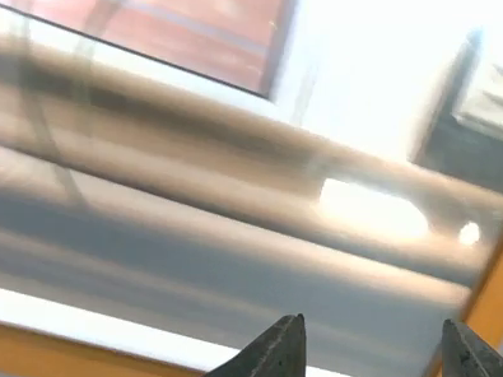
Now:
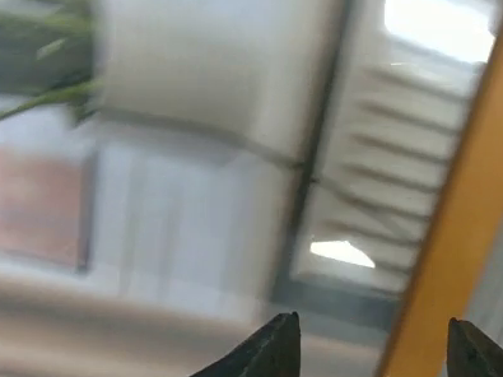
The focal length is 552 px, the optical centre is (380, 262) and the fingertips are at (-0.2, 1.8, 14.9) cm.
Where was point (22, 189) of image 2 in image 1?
[227, 2]
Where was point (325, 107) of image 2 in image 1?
out of view
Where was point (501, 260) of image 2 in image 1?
out of view
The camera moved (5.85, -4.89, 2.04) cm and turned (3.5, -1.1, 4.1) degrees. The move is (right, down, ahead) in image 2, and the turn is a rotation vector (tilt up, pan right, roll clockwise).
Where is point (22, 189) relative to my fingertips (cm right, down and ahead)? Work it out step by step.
Match in image 1: (227, 2)
Lens distortion: small
With the camera's turn undone = (227, 2) rotated by (-3.5, 1.1, -4.1) degrees = (226, 54)
Shift in x = 226 - 22 = 204 px
Pixels from centre = 226 - 380 = -154 px
Depth = (focal length * move right - pixels from centre * move ahead) / shift = (552 * 5.85 - (-154) * 2.04) / 204 = (3229.2 - (-314.16)) / 204 = 3543.36 / 204 = 17.4 cm
Right of the camera = (x - centre x) * depth / focal length = (22 - 380) * 17.4 / 552 = -11.3 cm
Down from the camera = (y - centre y) * depth / focal length = (189 - 262) * 17.4 / 552 = -2.3 cm
From the fingertips = (right, down, depth) - fingertips = (-11.3, -2.3, 17.4) - (-0.2, 1.8, 14.9) = (-11.1, -4.1, 2.5) cm
Between the fingers? no
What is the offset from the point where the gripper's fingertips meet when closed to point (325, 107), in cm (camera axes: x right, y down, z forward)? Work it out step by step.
Match in image 1: out of view, so can't triangulate
Depth by eye ≈ 17.1 cm
Right of the camera = (x - centre x) * depth / focal length = (325 - 380) * 17.1 / 552 = -1.7 cm
Down from the camera = (y - centre y) * depth / focal length = (107 - 262) * 17.1 / 552 = -4.8 cm
From the fingertips = (right, down, depth) - fingertips = (-1.7, -4.8, 17.1) - (-0.2, 1.8, 14.9) = (-1.5, -6.6, 2.2) cm
Between the fingers? no
